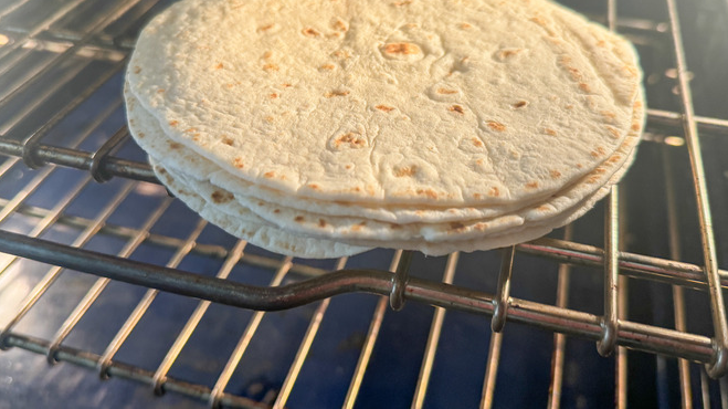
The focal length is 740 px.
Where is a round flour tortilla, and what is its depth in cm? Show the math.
Position in the image: (388, 83)
Edges: (132, 65), (635, 101)
Apparent size = sqrt((635 - 132)^2 + (101 - 65)^2) = 504 px
True size: about 19.5 cm
Depth = focal length * true size / apparent size = 740 * 19.5 / 504 = 28.6 cm
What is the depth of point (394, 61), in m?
0.30
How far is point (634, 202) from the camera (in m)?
0.37
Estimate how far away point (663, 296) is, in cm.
32.9
